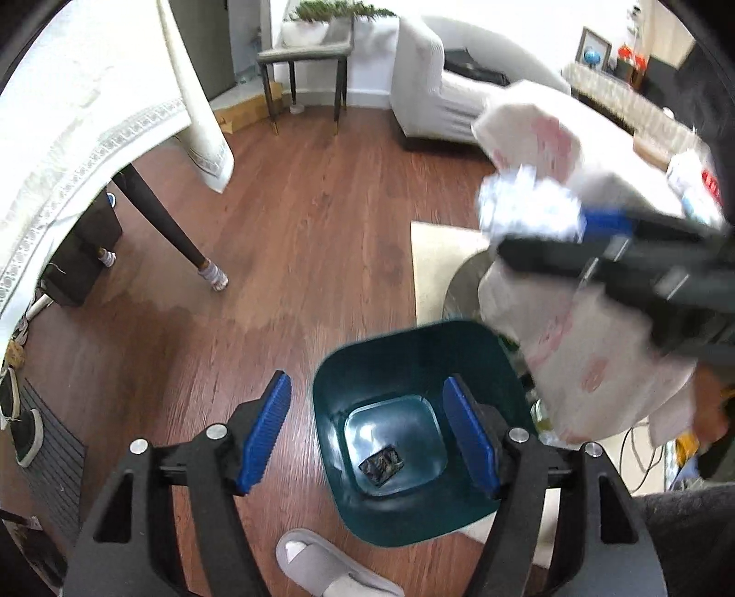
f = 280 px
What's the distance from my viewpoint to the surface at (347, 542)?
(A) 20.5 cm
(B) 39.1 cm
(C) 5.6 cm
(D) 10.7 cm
(B) 39.1 cm
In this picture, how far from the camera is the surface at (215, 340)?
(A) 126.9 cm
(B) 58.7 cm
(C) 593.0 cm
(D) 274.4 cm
(B) 58.7 cm
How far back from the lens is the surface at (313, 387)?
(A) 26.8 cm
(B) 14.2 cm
(A) 26.8 cm
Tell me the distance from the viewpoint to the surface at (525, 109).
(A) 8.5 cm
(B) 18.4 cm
(B) 18.4 cm
